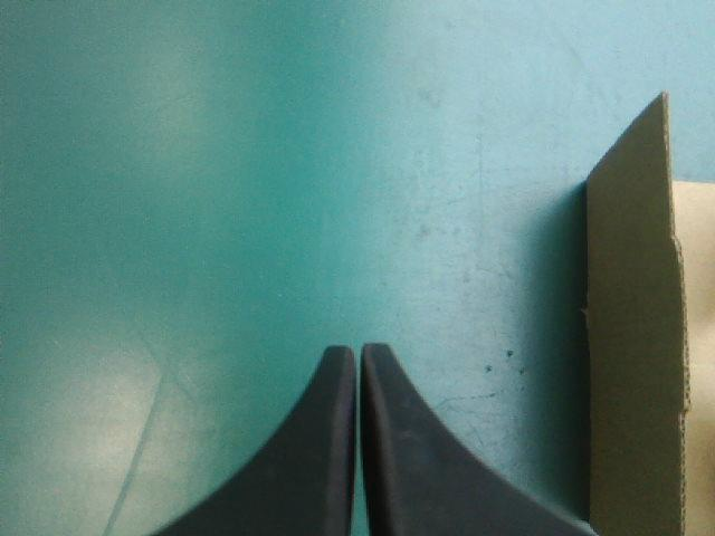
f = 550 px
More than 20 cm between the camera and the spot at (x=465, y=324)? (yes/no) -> Yes
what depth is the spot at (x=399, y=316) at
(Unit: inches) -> Roughly 11.2 in
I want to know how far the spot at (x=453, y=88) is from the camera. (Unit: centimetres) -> Roughly 31.3 cm
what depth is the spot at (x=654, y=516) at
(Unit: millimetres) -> Roughly 204 mm
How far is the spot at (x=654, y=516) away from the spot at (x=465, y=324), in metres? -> Roughly 0.111 m
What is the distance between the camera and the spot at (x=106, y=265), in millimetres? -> Roughly 296 mm
